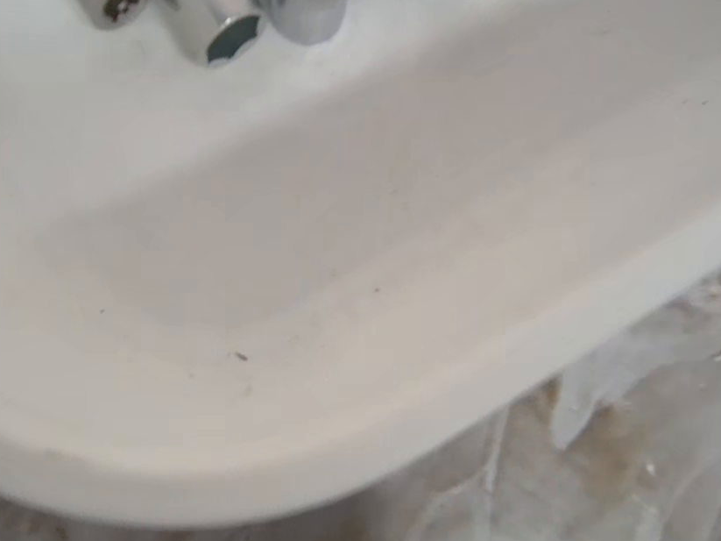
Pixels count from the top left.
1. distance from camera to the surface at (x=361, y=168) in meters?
0.126 m.
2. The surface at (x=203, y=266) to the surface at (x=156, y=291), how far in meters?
0.011 m.
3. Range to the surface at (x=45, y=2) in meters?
0.116 m.
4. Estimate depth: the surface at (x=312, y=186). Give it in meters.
0.124 m.
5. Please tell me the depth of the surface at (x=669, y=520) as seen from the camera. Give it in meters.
0.134 m.
